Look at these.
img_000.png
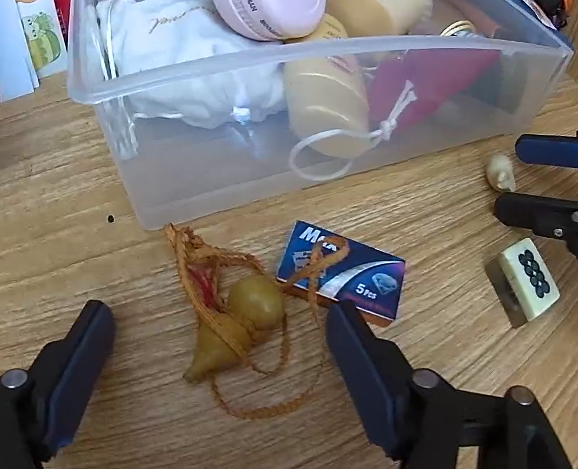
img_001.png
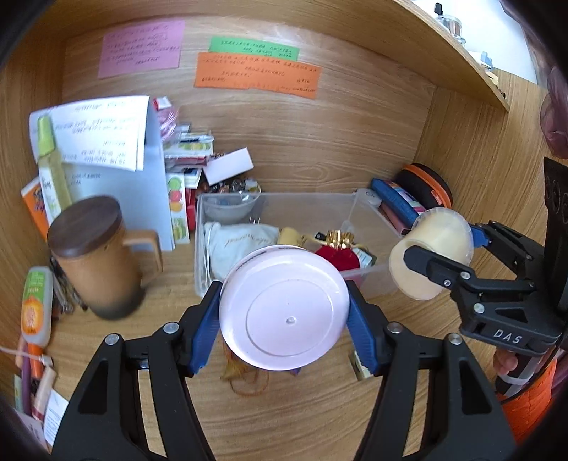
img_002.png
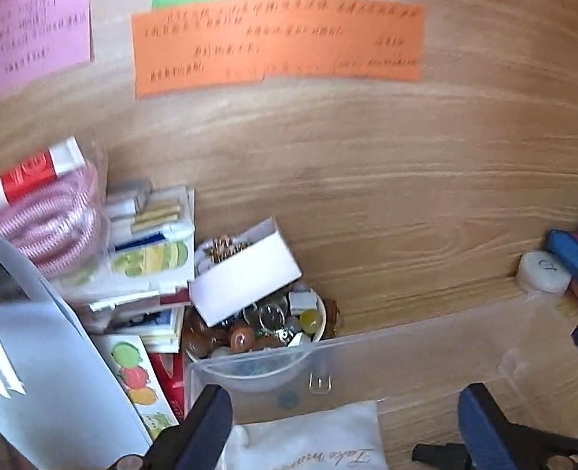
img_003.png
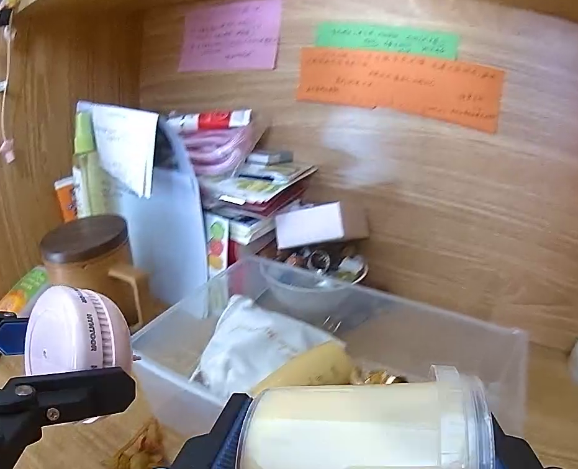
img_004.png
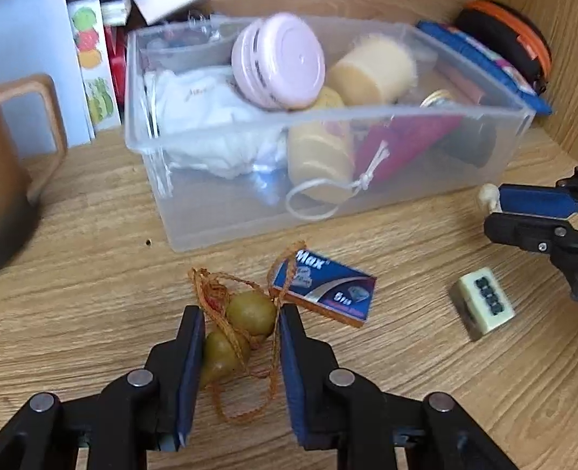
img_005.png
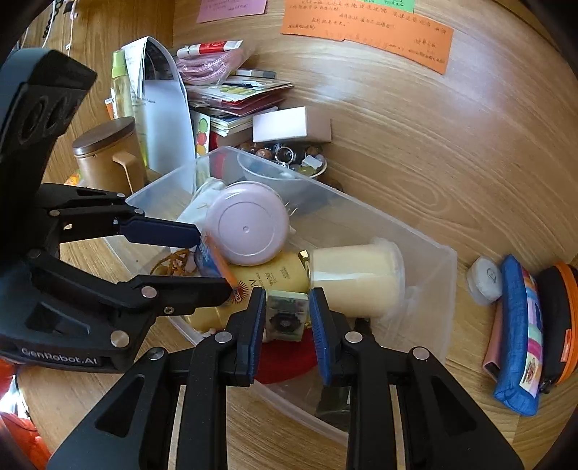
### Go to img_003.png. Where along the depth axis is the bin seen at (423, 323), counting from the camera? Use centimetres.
28.6

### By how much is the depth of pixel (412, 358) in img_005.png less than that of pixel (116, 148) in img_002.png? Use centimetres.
18.4

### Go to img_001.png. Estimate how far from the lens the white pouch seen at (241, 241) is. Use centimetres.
25.6

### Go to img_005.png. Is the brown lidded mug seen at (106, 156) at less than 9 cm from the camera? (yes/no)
no

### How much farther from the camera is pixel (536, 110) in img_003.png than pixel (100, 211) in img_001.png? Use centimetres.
13.6

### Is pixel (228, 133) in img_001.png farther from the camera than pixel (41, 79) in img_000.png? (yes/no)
yes

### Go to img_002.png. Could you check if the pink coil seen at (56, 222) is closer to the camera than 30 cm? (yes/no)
yes

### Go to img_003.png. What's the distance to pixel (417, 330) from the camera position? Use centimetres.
29.0

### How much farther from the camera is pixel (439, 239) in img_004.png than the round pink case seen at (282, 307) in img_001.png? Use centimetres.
10.6

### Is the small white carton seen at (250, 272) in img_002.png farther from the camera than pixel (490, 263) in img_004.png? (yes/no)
yes

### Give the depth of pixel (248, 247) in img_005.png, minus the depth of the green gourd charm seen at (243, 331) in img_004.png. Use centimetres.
4.6

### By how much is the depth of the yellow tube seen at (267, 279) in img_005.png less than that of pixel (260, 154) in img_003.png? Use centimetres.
22.0

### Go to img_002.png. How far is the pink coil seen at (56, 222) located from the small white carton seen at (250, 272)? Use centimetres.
12.2

